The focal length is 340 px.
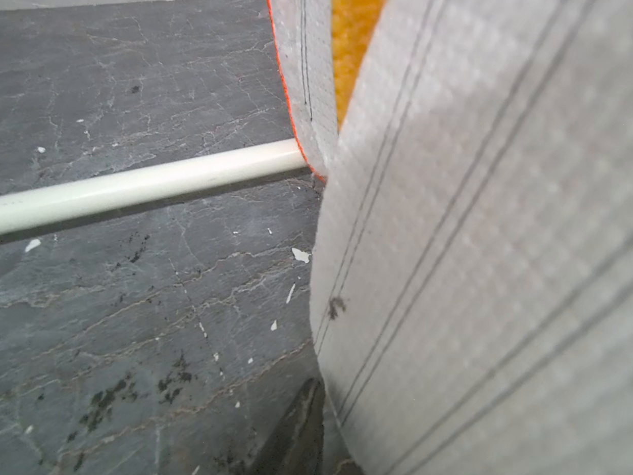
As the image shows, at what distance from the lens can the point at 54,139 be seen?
0.216 m

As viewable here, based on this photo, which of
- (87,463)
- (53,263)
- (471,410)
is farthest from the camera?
(53,263)

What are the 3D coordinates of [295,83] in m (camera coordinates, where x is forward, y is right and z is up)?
(0.125, -0.007, 0.053)

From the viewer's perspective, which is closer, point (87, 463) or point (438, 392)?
point (438, 392)

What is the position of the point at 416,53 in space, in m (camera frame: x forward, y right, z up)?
(0.048, 0.015, 0.026)

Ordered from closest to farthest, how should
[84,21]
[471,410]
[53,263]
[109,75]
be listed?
[471,410] < [53,263] < [109,75] < [84,21]

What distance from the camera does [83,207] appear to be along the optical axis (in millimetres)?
154

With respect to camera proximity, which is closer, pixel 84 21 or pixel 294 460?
pixel 294 460

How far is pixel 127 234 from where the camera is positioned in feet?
0.540

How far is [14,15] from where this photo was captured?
34.4 cm

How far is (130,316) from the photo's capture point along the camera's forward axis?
13.9cm

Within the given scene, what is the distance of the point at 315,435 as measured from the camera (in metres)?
0.088

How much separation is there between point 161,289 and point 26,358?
0.135ft

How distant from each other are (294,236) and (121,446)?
0.268 ft

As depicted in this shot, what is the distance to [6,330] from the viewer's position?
142mm

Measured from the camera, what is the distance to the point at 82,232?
0.549 ft

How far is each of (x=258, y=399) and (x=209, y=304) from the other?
3.9 cm

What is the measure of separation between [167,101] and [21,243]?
11.1 cm

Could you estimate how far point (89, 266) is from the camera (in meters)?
0.156

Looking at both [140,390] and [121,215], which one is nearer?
[140,390]

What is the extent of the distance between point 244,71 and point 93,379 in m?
0.202

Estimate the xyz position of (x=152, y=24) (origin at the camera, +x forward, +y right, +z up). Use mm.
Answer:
(318, -139, 175)

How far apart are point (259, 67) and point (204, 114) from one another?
6.5 cm
